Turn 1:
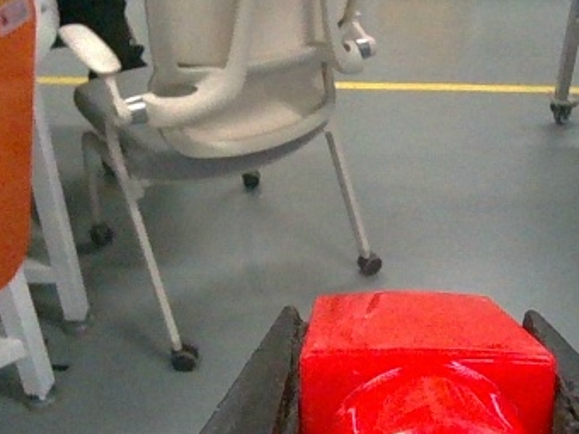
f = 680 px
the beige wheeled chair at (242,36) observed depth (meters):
1.11
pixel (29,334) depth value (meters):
1.30
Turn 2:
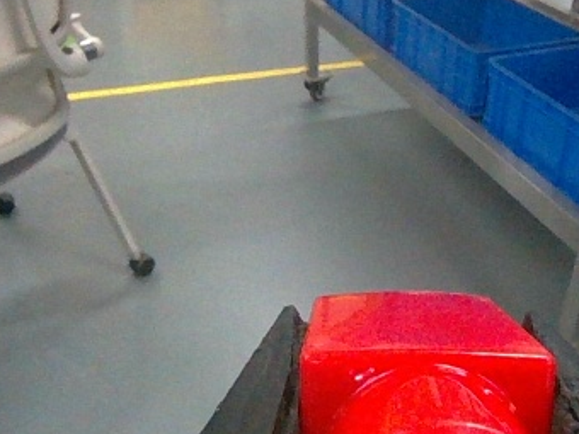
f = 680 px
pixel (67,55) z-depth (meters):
1.30
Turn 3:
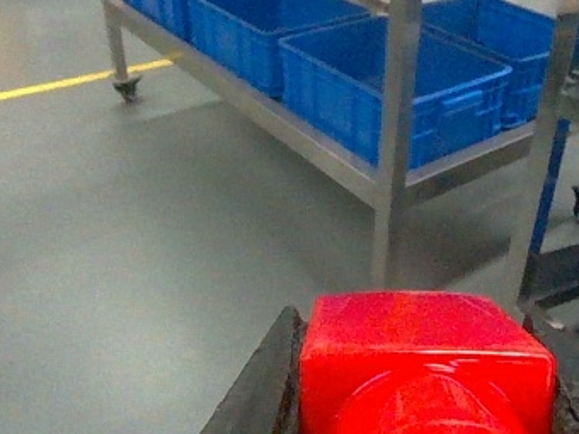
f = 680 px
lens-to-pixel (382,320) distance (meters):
0.09
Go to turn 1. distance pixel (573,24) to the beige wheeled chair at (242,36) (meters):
1.44
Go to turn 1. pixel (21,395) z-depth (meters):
1.41
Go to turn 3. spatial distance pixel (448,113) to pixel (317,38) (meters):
0.44
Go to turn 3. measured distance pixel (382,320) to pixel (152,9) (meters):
2.14
